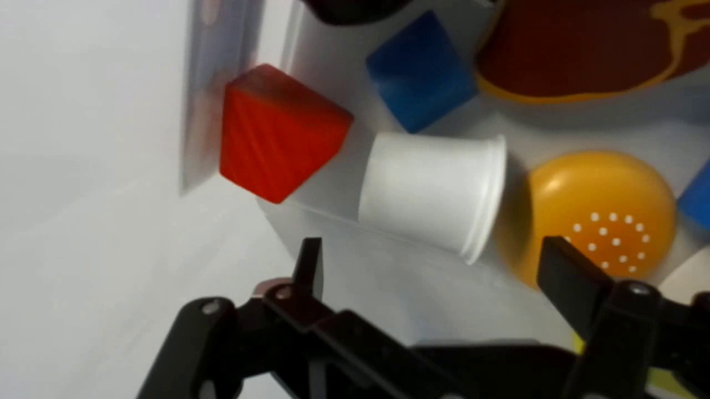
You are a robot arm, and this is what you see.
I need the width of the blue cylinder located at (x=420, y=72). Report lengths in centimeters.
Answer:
Maybe 2.9 centimeters.
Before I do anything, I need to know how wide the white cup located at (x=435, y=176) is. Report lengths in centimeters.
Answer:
It's about 4.7 centimeters across.
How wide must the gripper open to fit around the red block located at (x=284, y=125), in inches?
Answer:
About 1.4 inches across.
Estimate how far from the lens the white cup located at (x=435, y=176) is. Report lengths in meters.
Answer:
Looks like 0.139 meters.
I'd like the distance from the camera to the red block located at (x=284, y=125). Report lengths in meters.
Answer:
I'd say 0.130 meters.
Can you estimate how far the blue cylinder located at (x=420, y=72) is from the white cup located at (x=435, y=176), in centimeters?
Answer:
I get 3.7 centimeters.
